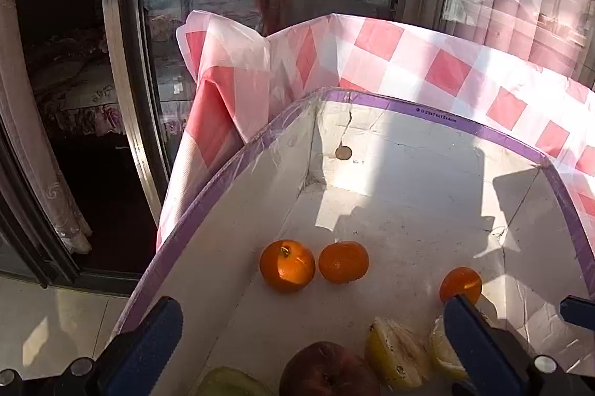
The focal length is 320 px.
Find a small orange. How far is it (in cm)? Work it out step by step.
Pixel: (288, 265)
Endpoints: (267, 246), (306, 284)
Size in the image = √((306 - 267)² + (284 - 246)²) = 54 px
Actual size ≈ 4.3 cm
Distance from the camera = focal length · actual size / size in the image = 320 · 4.3 / 54 = 25.5 cm
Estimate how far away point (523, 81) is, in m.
0.381
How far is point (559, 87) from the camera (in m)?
0.365
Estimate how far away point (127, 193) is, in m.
1.268
